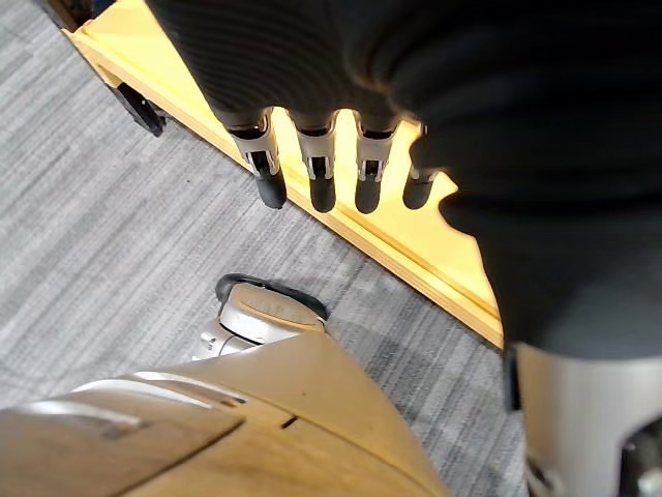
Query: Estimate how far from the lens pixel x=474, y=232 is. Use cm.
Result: 6.5 centimeters
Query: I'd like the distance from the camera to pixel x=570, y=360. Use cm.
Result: 6.1 centimeters
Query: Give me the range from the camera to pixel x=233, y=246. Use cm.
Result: 55.8 centimeters
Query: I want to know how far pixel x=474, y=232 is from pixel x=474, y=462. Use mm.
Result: 582 millimeters
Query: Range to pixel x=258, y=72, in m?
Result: 0.074 meters
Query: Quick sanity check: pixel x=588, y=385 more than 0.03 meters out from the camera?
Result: Yes
